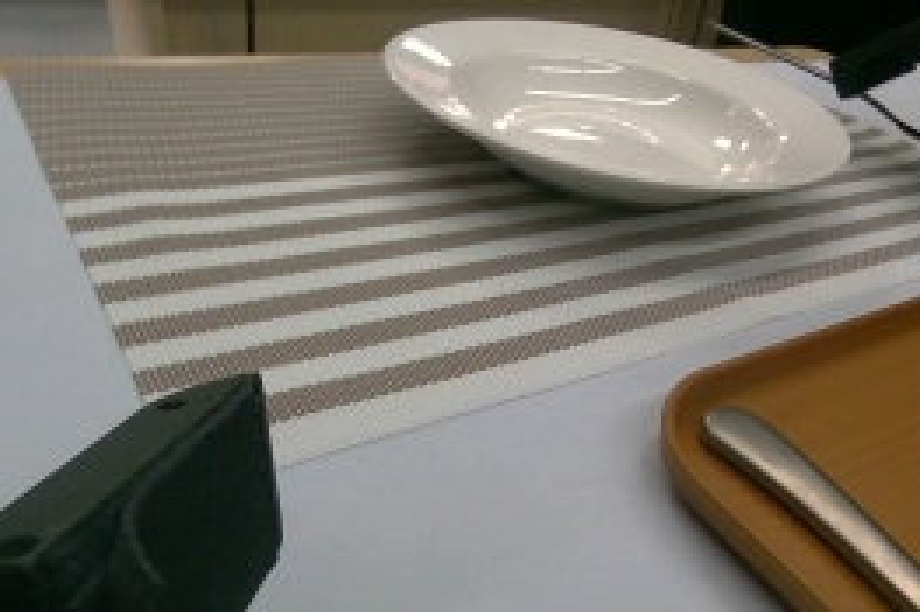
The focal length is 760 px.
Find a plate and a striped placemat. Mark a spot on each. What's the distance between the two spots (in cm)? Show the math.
Plate: at (631, 117), depth: about 40.2 cm
Striped placemat: at (316, 243), depth: about 26.2 cm
Difference across the image: about 15.3 cm
Depth difference = 40.2 - 26.2 = 14.0 cm
Distance = sqrt(difference across the image^2 + depth difference^2) = sqrt(15.3^2 + 14.0^2) = 20.7 cm
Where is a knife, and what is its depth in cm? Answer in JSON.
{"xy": [743, 438], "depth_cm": 20.1}
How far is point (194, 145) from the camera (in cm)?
30.9
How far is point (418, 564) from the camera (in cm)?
16.5
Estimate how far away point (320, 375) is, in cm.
20.8
